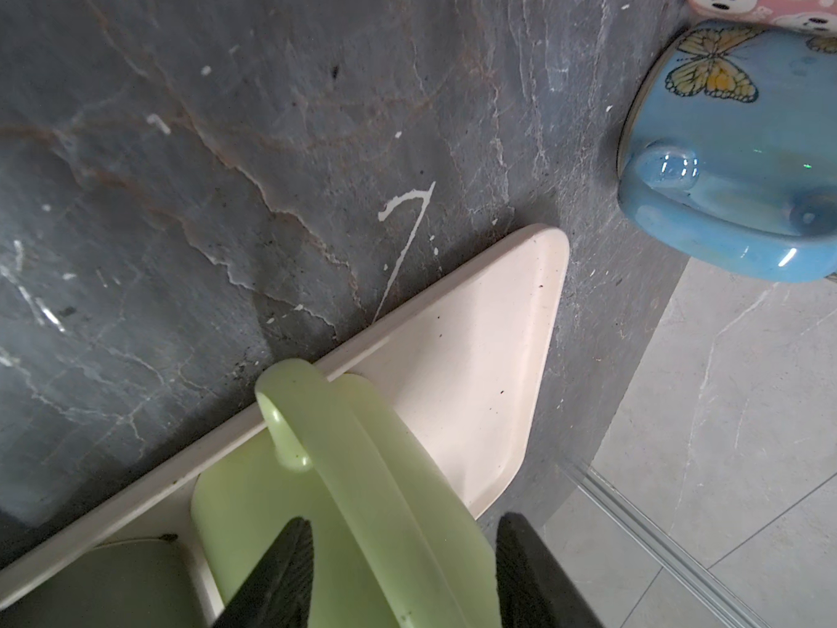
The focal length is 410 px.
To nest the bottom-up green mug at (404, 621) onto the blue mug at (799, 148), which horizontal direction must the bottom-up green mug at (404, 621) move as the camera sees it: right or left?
right

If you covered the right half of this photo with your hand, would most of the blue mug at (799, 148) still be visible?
no

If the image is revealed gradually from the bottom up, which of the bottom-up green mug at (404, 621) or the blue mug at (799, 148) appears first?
the bottom-up green mug

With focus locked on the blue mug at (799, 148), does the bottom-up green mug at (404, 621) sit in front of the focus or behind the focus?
in front of the focus

